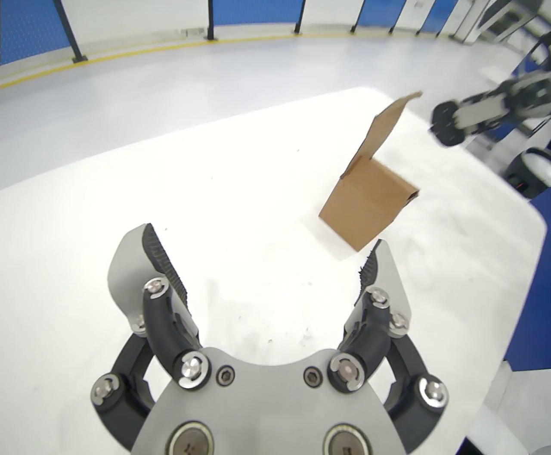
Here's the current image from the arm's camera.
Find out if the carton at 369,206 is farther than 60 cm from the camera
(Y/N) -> N.
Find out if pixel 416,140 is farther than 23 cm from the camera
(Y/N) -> Y.
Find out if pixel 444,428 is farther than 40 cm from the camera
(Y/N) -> N.
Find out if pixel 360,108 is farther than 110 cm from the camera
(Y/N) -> N.
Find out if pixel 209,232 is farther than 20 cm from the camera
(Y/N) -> Y.
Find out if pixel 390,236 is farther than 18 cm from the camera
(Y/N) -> Y.
